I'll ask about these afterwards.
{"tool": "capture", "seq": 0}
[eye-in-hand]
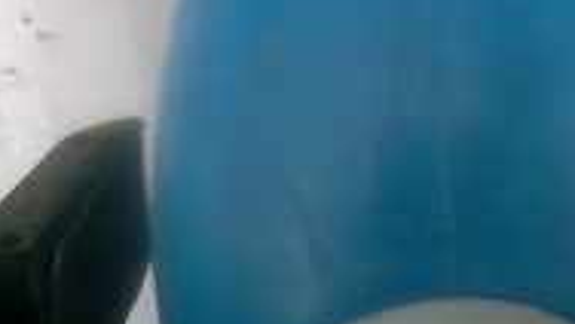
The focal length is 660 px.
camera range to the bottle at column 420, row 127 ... 6.7 centimetres
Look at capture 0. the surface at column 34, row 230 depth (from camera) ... 7.3 centimetres
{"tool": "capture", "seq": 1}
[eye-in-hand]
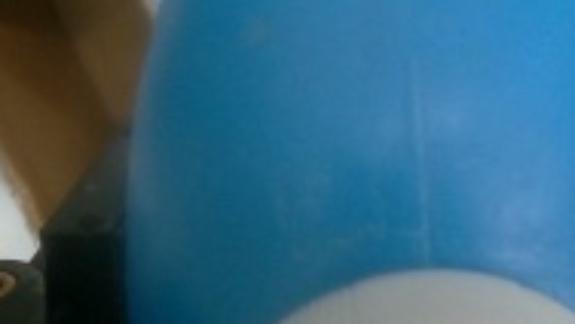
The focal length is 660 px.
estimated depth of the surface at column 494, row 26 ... 6.7 centimetres
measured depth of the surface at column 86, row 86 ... 43.1 centimetres
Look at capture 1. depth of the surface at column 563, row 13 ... 7.0 centimetres
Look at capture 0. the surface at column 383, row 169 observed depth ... 6.7 centimetres
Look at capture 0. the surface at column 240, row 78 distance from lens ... 7.0 centimetres
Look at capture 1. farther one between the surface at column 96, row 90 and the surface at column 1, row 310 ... The surface at column 96, row 90
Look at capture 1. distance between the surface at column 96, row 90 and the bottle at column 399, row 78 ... 40.5 centimetres
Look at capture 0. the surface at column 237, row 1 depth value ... 7.2 centimetres
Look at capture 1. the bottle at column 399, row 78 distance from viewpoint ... 6.5 centimetres
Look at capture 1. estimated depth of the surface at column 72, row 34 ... 43.4 centimetres
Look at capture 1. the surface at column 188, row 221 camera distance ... 6.9 centimetres
